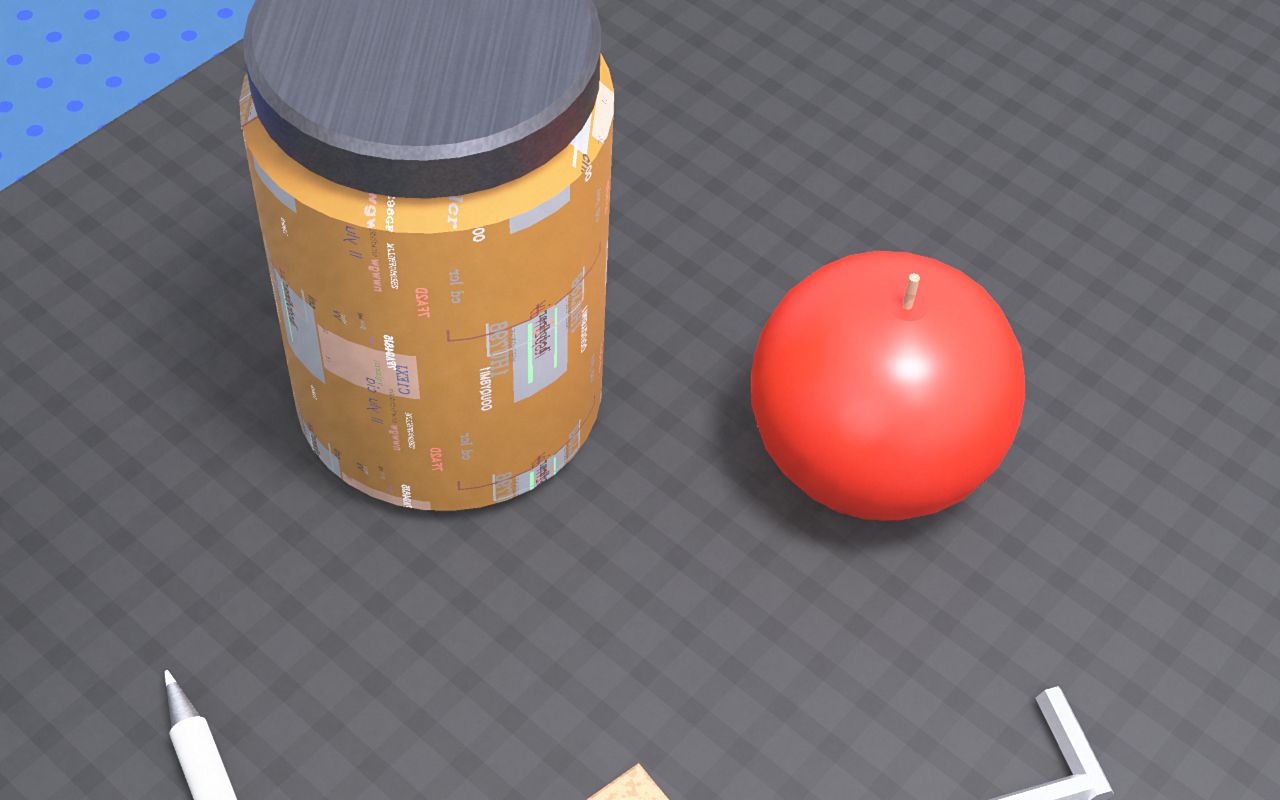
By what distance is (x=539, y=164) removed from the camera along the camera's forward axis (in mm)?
360

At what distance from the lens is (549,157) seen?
0.361 meters

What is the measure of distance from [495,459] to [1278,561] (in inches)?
8.12

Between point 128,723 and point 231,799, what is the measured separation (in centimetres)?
3.7

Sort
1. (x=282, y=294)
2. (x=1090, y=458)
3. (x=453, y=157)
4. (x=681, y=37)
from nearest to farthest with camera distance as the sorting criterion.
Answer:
1. (x=453, y=157)
2. (x=282, y=294)
3. (x=1090, y=458)
4. (x=681, y=37)

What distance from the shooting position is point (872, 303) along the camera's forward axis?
415 millimetres

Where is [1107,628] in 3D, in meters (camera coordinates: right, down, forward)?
(0.119, 0.058, 0.436)

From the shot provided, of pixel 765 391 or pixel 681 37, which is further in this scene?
pixel 681 37

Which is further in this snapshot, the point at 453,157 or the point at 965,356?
the point at 965,356

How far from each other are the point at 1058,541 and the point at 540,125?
7.41 inches

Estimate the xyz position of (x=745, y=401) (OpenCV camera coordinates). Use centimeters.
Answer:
(2.9, 0.0, 47.4)

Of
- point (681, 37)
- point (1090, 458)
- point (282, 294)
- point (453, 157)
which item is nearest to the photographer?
point (453, 157)

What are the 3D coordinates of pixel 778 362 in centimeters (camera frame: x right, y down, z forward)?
(3.4, -0.9, 42.2)

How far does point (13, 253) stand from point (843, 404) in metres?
0.248

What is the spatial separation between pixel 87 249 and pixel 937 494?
9.98 inches

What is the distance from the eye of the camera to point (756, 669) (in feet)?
1.393

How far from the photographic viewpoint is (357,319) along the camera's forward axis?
15.13 inches

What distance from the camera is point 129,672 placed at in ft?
1.367

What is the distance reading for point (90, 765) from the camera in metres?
0.402

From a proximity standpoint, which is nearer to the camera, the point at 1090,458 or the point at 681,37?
the point at 1090,458

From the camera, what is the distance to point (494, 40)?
1.196ft

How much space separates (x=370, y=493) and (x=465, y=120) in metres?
0.127

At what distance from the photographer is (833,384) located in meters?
0.410
